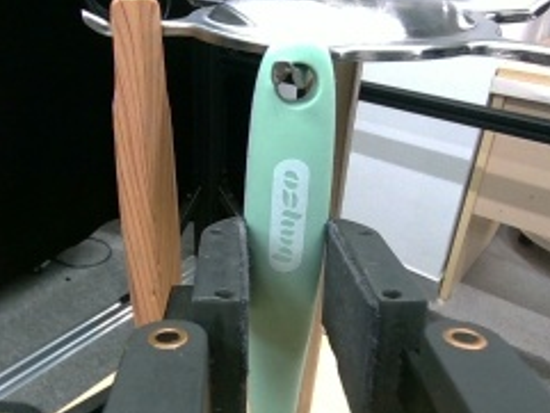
**Give the depth of the spot at pixel (277, 288) relative to the camera.**
Around 11 cm

**Check the photo: how much farther is the spot at pixel (87, 60) than the spot at pixel (446, 361)?**
Around 135 cm

**Report the depth value at the spot at pixel (379, 110).**
Around 148 cm

**Depth to the spot at pixel (60, 51), please.**
Around 133 cm

**Give the depth of the spot at pixel (300, 265) relative to the camera.**
Around 11 cm

**Is the spot at pixel (491, 206) at less than 200 cm from the camera?**
Yes

**Estimate how far the spot at pixel (491, 206) lies from the spot at pixel (277, 288) in the physical scene.**
Around 144 cm

**In the actual world, the spot at pixel (300, 265) is how far from the spot at pixel (60, 51)?**
Around 142 cm

